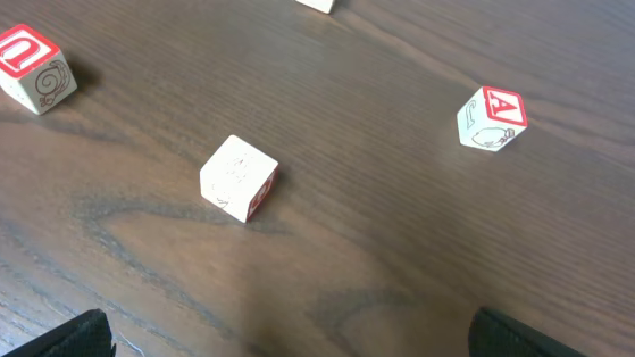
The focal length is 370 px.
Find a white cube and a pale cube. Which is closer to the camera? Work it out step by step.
White cube: at (21, 56), depth ≈ 19.5 cm
Pale cube: at (490, 118), depth ≈ 23.9 cm
Depths: 19.5 < 23.9
Closer to the camera: white cube
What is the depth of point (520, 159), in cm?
26.5
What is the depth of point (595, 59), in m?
0.333
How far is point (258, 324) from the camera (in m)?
0.186
